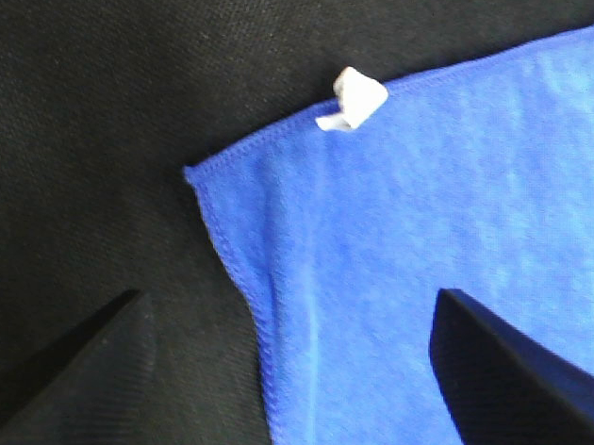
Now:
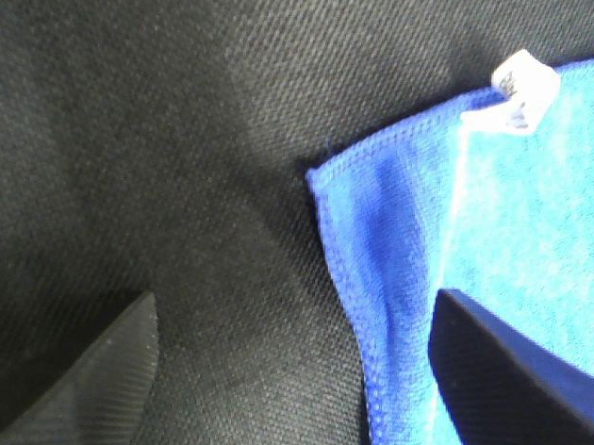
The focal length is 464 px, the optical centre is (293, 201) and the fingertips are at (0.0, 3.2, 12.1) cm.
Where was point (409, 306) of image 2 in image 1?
[283, 275]
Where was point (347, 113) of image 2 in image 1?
[224, 121]
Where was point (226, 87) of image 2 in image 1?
[118, 104]
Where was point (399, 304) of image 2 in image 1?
[276, 273]
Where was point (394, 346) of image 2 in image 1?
[276, 309]
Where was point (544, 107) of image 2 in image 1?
[368, 109]
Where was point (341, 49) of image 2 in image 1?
[215, 71]
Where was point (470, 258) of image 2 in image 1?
[341, 236]
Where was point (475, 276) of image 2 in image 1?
[348, 251]
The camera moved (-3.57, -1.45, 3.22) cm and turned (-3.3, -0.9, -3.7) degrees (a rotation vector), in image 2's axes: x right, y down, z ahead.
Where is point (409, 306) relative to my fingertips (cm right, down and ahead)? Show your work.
Same point in image 1: (283, 275)
Lens distortion: small
Without the rotation = (283, 275) rotated by (3.3, 0.9, 3.7) degrees = (286, 247)
Disparity in x = 286 − 409 = -123 px
Pixels from centre = 286 − 293 = -7 px
Depth = (focal length × move right − pixels from centre × move ahead) / disparity = (464 × (-3.57) − (-7) × 3.22) / (-123) = (-1656.48 − (-22.54)) / (-123) = -1633.94 / (-123) = 13.3 cm
Right of the camera = (x − centre x) × depth / focal length = (409 − 293) × 13.3 / 464 = 3.3 cm
Down from the camera = (y − centre y) × depth / focal length = (306 − 201) × 13.3 / 464 = 3.0 cm
Offset = (right, down, depth) − fingertips = (3.3, 3.0, 13.3) − (0.0, 3.2, 12.1) = (3.3, -0.2, 1.2) cm
Between the fingers? maybe
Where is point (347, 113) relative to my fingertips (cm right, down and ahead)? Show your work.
Same point in image 1: (224, 121)
Lens distortion: small
Without the rotation = (224, 121) rotated by (3.3, 0.9, 3.7) degrees = (237, 89)
Disparity in x = 237 − 347 = -110 px
Pixels from centre = 237 − 293 = -56 px
Depth = (focal length × move right − pixels from centre × move ahead) / disparity = (464 × (-3.57) − (-56) × 3.22) / (-110) = (-1656.48 − (-180.32)) / (-110) = -1476.16 / (-110) = 13.4 cm
Right of the camera = (x − centre x) × depth / focal length = (347 − 293) × 13.4 / 464 = 1.6 cm
Down from the camera = (y − centre y) × depth / focal length = (113 − 201) × 13.4 / 464 = -2.5 cm
Offset = (right, down, depth) − fingertips = (1.6, -2.5, 13.4) − (0.0, 3.2, 12.1) = (1.6, -5.7, 1.3) cm
Between the fingers? no
